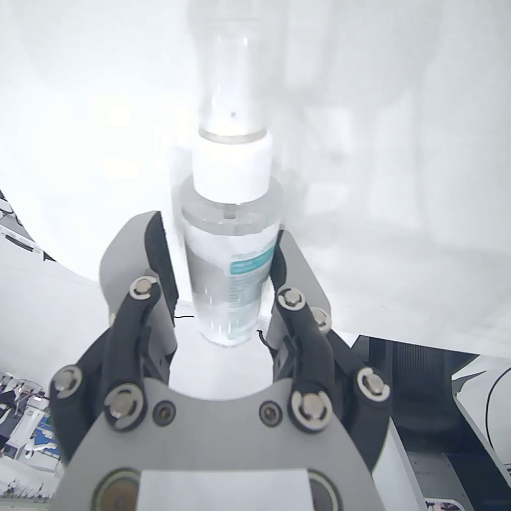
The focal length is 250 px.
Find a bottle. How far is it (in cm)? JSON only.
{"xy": [230, 199], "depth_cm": 8.8}
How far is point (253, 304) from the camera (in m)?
0.124
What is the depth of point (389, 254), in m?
0.118
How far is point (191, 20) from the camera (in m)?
0.073
